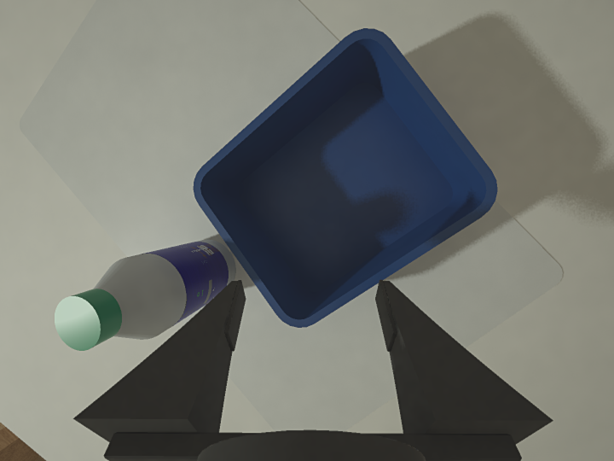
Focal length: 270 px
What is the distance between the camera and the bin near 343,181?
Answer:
It's roughly 230 mm from the lens.
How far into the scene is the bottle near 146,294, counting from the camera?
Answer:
Around 166 mm.
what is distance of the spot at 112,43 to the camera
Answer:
The camera is 266 mm from the spot at 112,43.
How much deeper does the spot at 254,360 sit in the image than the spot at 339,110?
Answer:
The gap is 42 mm.
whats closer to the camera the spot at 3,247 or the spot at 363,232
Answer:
The spot at 363,232.
